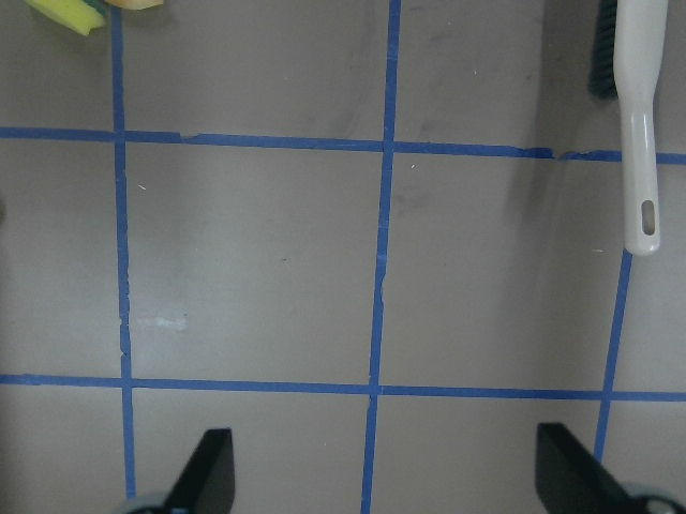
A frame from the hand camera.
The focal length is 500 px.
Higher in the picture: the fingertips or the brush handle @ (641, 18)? The brush handle @ (641, 18).
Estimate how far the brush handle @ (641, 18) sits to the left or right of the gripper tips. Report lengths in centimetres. Right by 22.3 centimetres.
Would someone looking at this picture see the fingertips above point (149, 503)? Yes.
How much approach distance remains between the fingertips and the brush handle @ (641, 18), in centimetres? About 25.2 centimetres.
